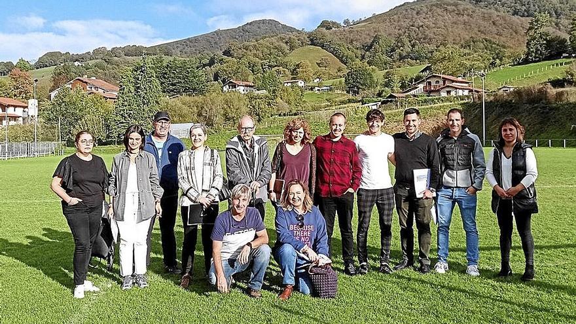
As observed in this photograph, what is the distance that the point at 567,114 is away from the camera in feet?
134

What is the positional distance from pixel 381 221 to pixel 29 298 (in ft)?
12.9

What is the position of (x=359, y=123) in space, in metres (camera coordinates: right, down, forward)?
(7.54, -4.10, 51.12)

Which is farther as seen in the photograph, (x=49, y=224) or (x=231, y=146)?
(x=49, y=224)

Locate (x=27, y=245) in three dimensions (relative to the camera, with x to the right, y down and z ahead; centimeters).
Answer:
(-411, 132, 759)

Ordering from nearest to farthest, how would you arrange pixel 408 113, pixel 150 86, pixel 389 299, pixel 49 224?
pixel 389 299
pixel 408 113
pixel 49 224
pixel 150 86

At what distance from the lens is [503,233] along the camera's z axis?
5.43 metres

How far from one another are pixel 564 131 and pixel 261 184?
40.8 metres

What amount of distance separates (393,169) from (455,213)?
30.8 ft

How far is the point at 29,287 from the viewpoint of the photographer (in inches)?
212

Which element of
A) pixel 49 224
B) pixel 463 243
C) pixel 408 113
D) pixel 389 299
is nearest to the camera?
pixel 389 299

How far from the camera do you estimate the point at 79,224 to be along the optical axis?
4926 millimetres

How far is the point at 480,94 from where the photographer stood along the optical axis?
53.5 m

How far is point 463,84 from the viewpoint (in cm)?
7150

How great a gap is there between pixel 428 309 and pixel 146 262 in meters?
3.04

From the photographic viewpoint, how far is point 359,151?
18.4 feet

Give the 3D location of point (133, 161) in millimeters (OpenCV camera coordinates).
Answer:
(-1655, -7, 5168)

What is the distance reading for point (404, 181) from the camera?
221 inches

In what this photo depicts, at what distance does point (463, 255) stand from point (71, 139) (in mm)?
56887

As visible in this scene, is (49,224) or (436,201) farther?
(49,224)

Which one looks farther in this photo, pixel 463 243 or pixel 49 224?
pixel 49 224

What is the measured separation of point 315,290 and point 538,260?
124 inches

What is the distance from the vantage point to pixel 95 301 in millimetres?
4840
